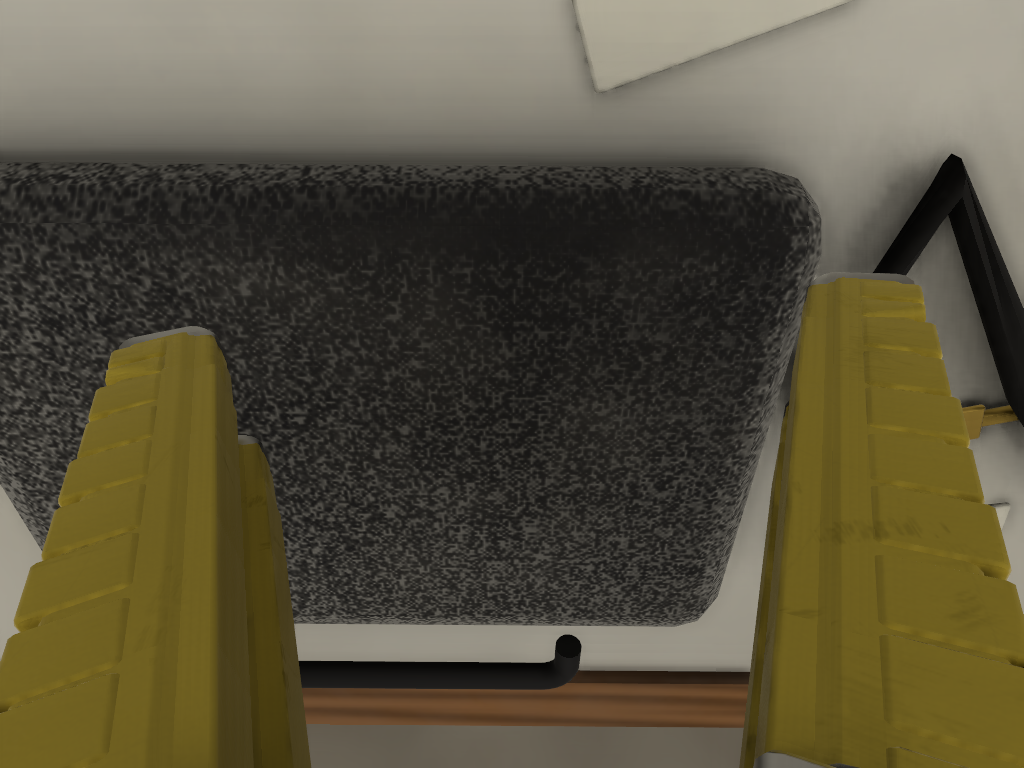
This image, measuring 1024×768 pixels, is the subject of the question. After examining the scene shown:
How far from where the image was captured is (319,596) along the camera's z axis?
0.273 meters

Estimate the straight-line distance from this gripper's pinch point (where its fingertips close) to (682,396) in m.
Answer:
0.086

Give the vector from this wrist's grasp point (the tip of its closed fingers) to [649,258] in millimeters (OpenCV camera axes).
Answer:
(40, -36, 37)

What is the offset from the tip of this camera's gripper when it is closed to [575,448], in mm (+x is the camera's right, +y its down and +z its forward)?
(22, 23, 77)

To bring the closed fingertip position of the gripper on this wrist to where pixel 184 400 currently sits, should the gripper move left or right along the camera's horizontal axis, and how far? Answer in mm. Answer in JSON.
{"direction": "left", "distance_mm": 58}

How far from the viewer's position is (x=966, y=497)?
7.7cm

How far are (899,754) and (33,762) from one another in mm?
79

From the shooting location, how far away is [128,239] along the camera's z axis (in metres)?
0.183

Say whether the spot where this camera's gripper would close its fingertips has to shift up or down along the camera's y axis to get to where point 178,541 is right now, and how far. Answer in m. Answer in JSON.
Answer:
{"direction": "down", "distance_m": 0.021}

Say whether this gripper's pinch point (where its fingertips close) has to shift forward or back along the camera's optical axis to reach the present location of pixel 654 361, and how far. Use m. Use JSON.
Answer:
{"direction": "forward", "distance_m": 0.056}

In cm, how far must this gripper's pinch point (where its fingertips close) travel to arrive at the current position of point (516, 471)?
9.0

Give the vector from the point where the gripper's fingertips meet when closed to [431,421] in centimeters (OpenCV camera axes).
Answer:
(-2.8, 1.3, 7.1)

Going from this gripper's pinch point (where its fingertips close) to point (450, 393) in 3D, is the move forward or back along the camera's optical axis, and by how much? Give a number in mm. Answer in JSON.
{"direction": "forward", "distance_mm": 64}

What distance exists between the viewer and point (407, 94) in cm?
20.0

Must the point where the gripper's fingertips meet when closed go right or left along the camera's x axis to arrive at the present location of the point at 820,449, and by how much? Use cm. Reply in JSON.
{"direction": "right", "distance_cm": 4.2}

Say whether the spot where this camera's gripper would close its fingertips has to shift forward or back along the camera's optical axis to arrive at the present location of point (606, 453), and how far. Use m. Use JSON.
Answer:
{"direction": "forward", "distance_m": 0.079}

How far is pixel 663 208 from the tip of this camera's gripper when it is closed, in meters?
0.075

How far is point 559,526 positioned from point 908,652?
0.621 ft

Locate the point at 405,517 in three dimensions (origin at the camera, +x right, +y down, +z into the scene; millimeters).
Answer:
(-41, 51, 245)

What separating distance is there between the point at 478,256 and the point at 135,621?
13.2 cm
